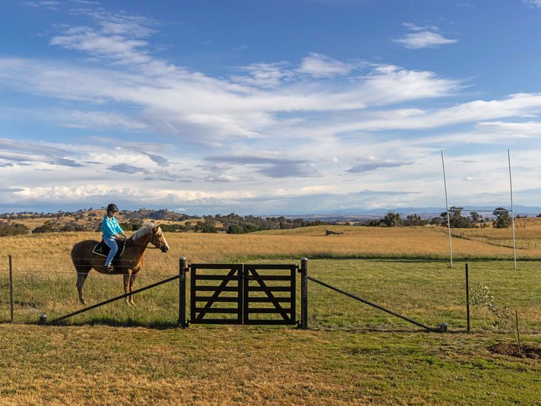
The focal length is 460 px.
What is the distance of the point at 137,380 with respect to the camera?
7000 millimetres

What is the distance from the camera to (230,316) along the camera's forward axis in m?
11.9

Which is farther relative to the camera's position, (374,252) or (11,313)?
(374,252)

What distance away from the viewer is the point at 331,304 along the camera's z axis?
45.5ft

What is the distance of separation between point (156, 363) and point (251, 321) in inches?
123

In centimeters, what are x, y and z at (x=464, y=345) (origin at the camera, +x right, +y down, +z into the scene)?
(383, 281, 903)

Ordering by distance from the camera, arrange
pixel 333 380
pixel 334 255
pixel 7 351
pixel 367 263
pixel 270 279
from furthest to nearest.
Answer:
pixel 334 255
pixel 367 263
pixel 270 279
pixel 7 351
pixel 333 380

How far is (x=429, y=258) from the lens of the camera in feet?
118

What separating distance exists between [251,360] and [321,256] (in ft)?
96.5

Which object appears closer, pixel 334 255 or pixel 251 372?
pixel 251 372

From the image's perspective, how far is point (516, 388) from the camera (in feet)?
21.9

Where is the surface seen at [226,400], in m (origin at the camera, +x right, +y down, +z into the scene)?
(-0.59, 2.68, 6.25)

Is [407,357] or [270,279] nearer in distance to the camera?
[407,357]

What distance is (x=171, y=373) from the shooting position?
735 cm

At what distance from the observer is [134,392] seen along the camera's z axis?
21.4 feet

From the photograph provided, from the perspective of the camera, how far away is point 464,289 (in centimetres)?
1775

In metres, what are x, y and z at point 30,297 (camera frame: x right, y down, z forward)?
(-7.13, 2.82, 13.75)

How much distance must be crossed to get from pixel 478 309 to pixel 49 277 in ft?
45.9

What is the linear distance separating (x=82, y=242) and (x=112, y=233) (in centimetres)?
222

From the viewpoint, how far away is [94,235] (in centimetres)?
4887

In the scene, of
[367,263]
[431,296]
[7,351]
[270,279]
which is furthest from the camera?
[367,263]

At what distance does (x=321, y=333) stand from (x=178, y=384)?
13.6ft

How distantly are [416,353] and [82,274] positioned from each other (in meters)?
9.25
